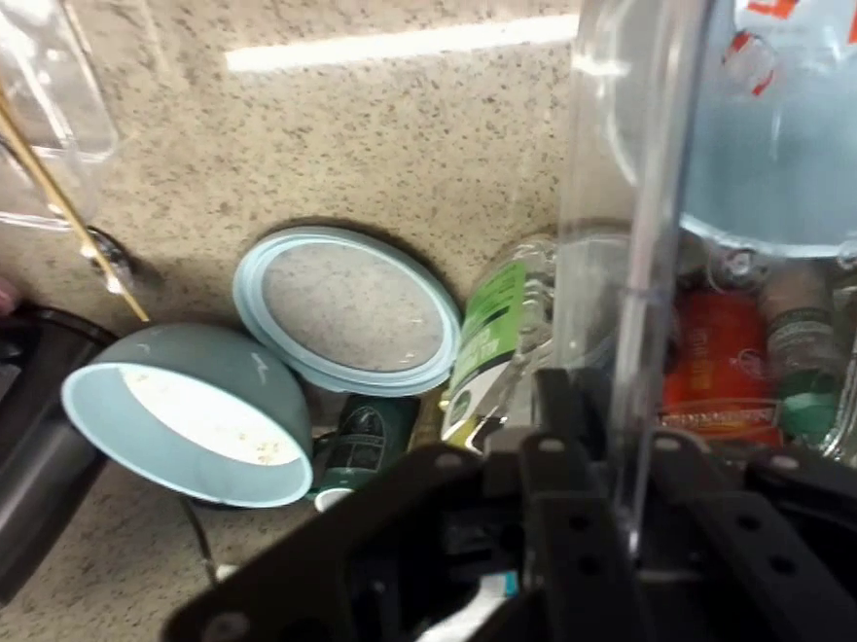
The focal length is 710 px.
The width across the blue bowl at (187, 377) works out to 19 cm.
